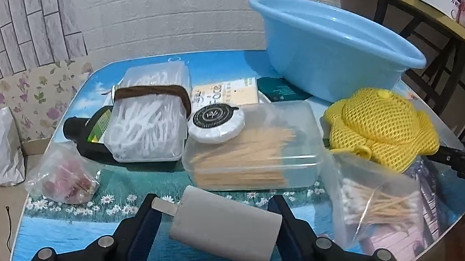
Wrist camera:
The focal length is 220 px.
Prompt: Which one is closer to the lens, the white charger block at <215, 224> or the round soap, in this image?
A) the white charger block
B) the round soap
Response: A

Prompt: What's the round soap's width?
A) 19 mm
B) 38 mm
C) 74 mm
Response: B

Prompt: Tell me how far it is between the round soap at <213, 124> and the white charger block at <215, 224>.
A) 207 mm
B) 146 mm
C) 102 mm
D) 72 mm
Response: D

